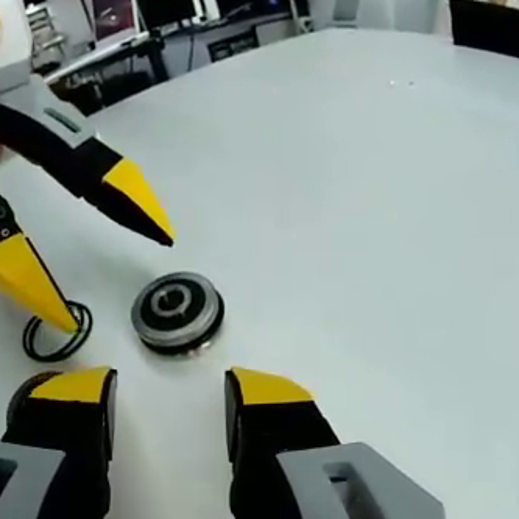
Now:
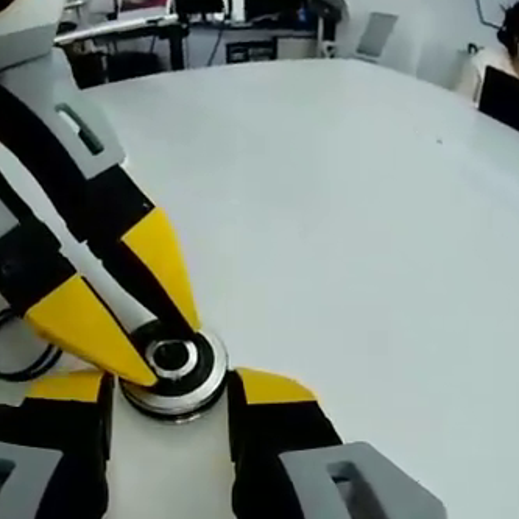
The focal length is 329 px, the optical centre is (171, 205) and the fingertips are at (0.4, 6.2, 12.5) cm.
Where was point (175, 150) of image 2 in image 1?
[167, 153]
